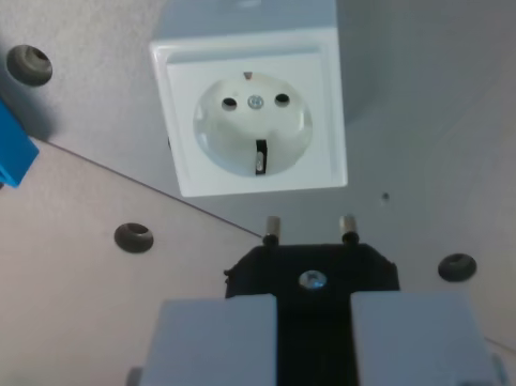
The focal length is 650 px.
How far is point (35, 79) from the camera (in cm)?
26.8
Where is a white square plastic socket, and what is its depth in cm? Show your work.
Pixel: (246, 61)
Edges: (161, 97), (340, 84)
Span in the image = √((340 − 161)² + (97 − 84)²) = 179 px
Actual span ≈ 6.0 cm
Distance = focal length × actual span / span in the image = 650 × 6.0 / 179 = 21.8 cm
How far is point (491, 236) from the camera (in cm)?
30.1
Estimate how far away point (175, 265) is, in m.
0.312
